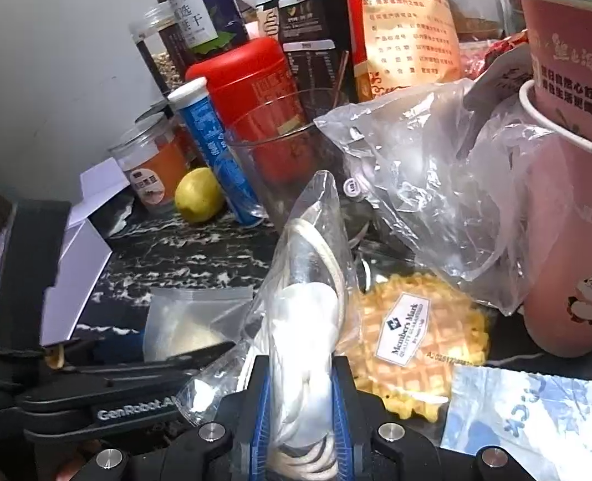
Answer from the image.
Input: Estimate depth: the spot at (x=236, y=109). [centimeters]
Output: 29.1 centimeters
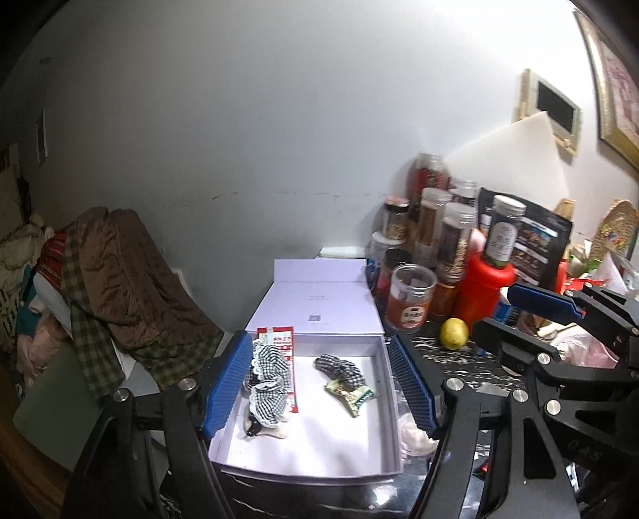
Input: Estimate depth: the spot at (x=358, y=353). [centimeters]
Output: 39.3 centimeters
